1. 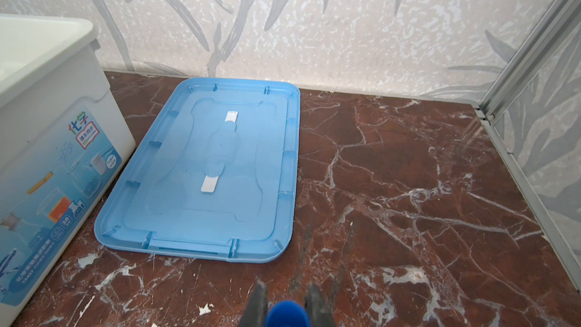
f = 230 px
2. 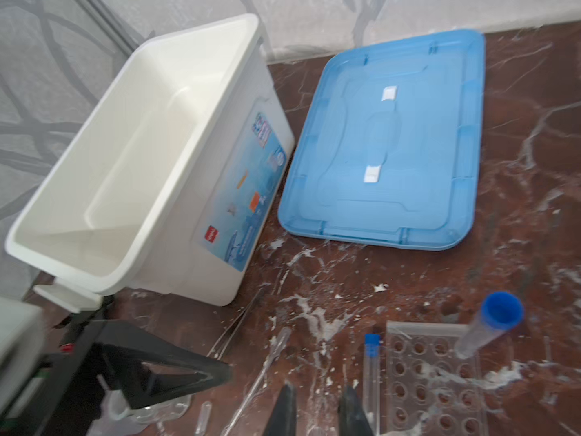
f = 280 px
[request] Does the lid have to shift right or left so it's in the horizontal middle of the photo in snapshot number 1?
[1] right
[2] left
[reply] 1
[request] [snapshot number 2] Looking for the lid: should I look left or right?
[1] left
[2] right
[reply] 2
